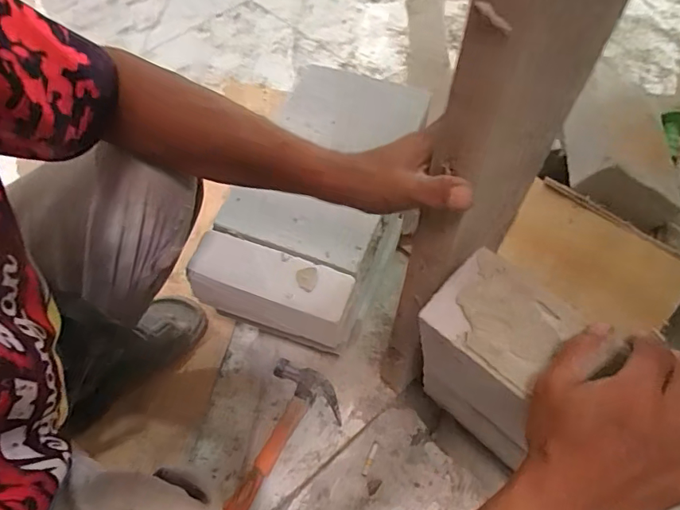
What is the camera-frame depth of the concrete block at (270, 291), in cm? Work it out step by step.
Opposite edges: (187, 266), (353, 327)
Actual span parallel to the image plane ≈ 22.5 cm
Span in the image = sqrt((353 - 187)^2 + (327 - 266)^2) = 177 px
Focal length ≈ 470 px
Depth = focal length * actual span / span in the image = 470 * 22.5 / 177 = 59.7 cm
